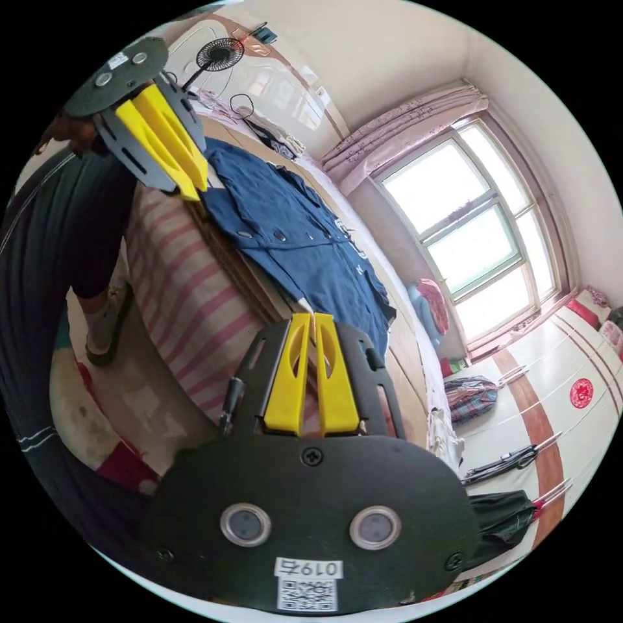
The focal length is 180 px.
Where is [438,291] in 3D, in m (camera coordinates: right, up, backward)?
(1.398, 0.269, -1.745)

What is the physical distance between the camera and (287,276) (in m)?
0.253

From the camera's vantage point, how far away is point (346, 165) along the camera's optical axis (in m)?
1.819

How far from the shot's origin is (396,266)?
2270 mm

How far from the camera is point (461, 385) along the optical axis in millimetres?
1659

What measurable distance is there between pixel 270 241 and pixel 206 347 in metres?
0.184

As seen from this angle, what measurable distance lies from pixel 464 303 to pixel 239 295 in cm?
321.3

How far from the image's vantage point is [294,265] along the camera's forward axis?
288 mm

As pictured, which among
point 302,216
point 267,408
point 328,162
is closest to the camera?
point 267,408

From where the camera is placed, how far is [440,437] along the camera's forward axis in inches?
18.84

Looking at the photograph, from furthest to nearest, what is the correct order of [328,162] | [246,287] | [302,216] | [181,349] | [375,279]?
[328,162] → [375,279] → [302,216] → [181,349] → [246,287]

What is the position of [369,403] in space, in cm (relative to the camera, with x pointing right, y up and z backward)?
(2.2, -3.4, -6.4)

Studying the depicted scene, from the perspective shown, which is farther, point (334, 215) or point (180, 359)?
point (334, 215)

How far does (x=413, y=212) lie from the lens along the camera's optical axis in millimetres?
2088

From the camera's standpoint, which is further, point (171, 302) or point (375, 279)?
point (375, 279)

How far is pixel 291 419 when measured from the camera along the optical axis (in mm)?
60

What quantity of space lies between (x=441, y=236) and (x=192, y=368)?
293.2 cm

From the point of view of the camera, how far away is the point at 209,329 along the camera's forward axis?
0.218 meters

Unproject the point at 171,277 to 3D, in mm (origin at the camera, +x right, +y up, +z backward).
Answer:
(-204, 54, -213)

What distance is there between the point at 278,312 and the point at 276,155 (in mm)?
895

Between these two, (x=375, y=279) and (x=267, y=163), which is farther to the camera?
(x=375, y=279)

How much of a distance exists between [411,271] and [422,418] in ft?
7.354

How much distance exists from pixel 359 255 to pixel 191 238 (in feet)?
2.100
